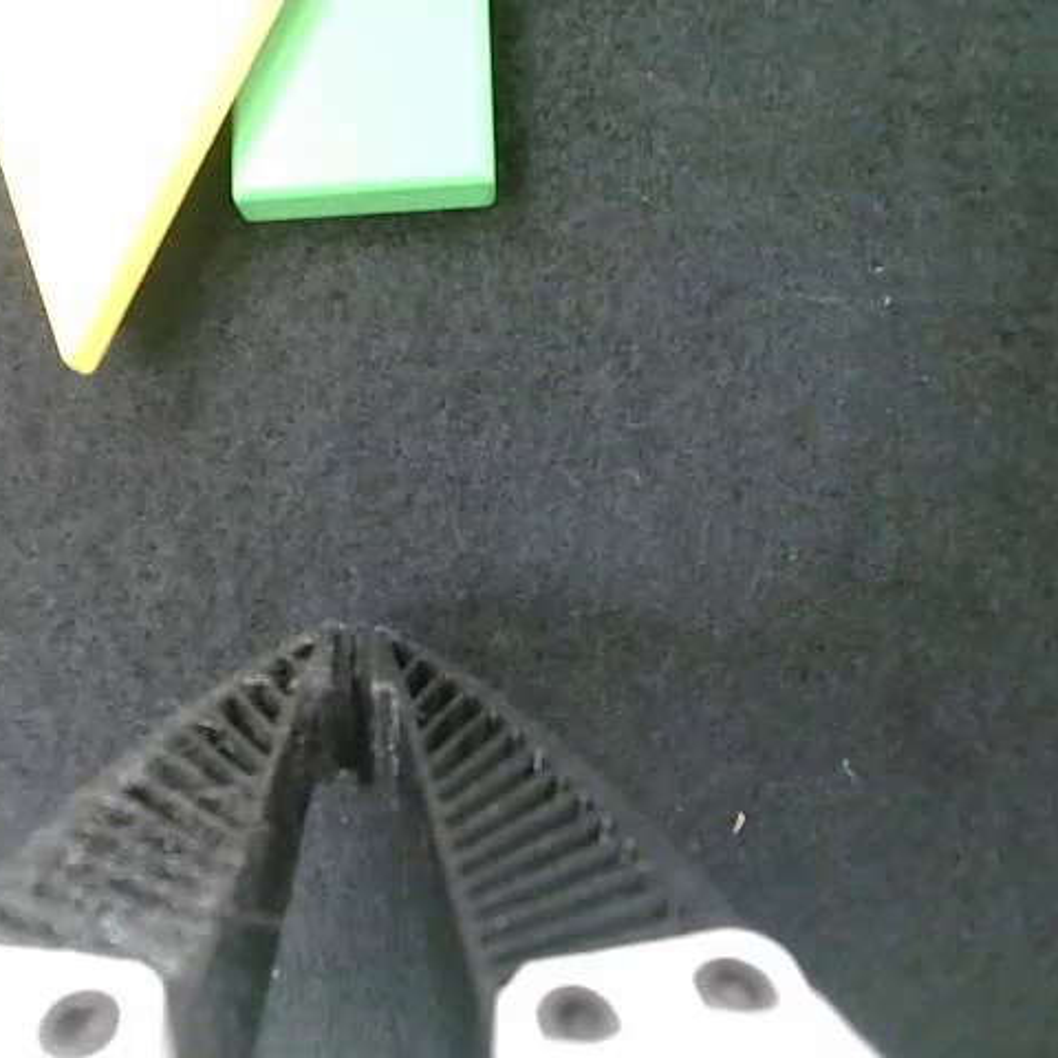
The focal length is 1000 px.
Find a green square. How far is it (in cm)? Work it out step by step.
Location: (366, 100)
Edges: (232, 111), (494, 111)
Size in the image = 494 − 232 = 262 px
True size ≈ 3.7 cm
Distance = focal length × true size / size in the image = 1000 × 3.7 / 262 = 14.1 cm
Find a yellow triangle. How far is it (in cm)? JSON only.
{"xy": [100, 133], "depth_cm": 13.9}
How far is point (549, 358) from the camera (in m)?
0.144
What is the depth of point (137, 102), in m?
0.139
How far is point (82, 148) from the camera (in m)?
0.139
